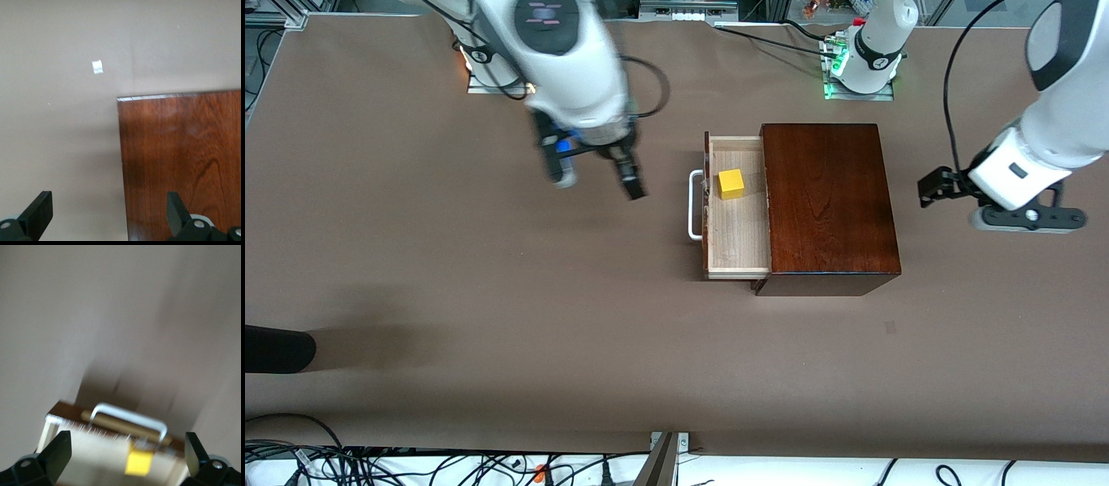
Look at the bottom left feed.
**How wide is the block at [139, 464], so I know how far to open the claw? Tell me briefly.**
Width-wise, the block at [139, 464] comes in at 5.4 cm.

